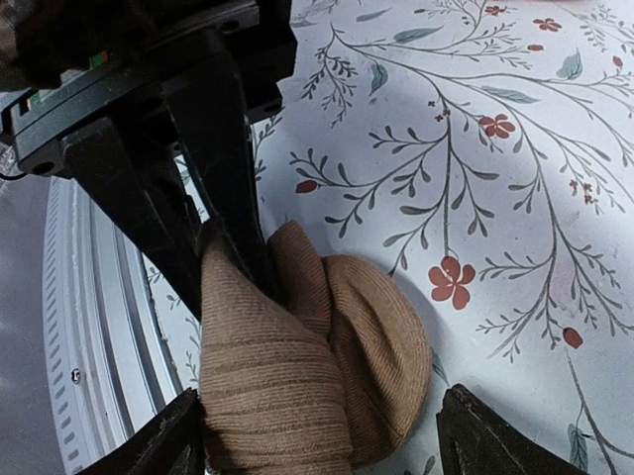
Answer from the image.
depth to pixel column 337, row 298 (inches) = 5
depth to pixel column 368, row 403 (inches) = 4
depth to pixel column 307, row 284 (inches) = 5
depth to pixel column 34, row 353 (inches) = 8
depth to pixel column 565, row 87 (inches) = 5
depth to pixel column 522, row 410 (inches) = 3
